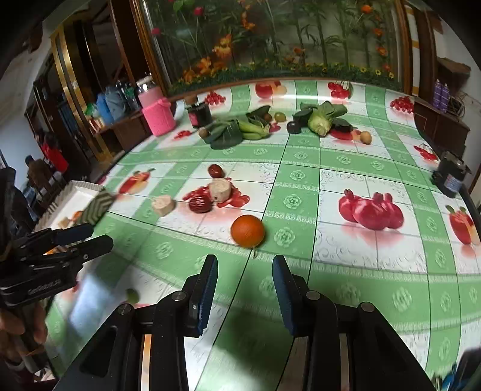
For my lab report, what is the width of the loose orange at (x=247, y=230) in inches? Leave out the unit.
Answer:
1.2
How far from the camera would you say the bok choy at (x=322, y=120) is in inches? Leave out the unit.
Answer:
11.2
